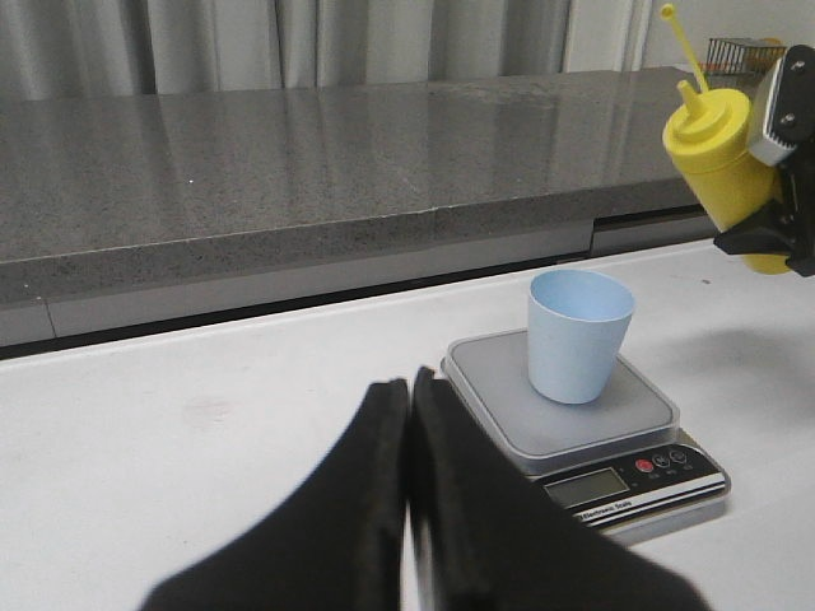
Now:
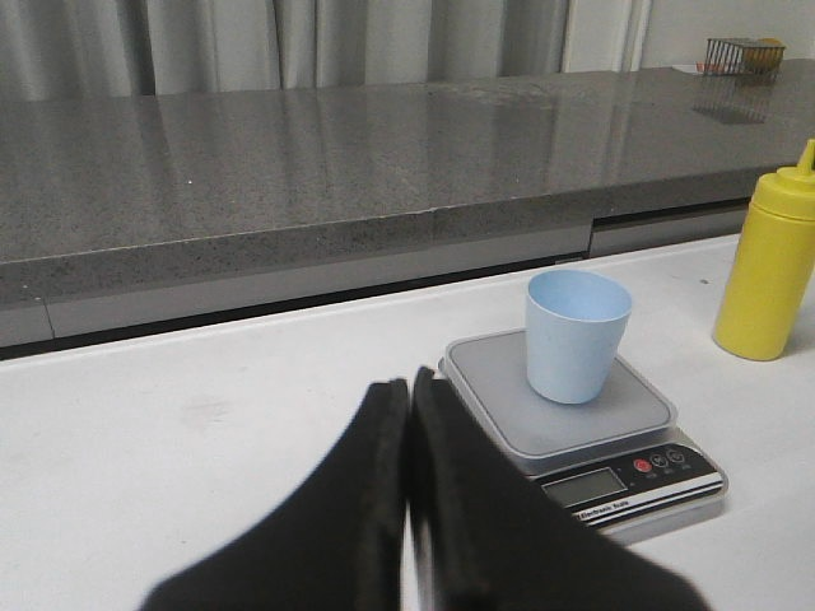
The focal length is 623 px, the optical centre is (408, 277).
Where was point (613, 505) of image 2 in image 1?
[615, 506]
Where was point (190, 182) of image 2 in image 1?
[191, 181]
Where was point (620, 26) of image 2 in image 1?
[621, 25]
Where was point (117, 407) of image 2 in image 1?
[118, 407]
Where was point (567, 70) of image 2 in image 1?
[568, 70]
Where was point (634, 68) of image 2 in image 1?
[635, 67]
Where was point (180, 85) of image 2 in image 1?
[181, 85]
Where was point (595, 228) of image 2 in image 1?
[596, 228]
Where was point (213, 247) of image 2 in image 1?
[214, 247]
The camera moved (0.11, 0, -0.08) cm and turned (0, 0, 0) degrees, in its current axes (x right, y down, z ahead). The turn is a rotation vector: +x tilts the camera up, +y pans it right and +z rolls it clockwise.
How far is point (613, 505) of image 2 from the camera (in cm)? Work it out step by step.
In image 1: (615, 506)
Lens distortion: small
With the camera's turn undone = (615, 506) rotated by (0, 0, 0) degrees = (615, 506)
Disparity in x = 615 - 613 = 2 px, too small to triangulate
Depth by eye ≈ 41.1 cm
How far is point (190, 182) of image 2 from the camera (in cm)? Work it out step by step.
In image 1: (191, 181)
Lens distortion: small
With the camera's turn undone = (191, 181) rotated by (0, 0, 0) degrees = (191, 181)
Disparity in x = 191 - 190 = 1 px, too small to triangulate
Depth by eye ≈ 71.5 cm
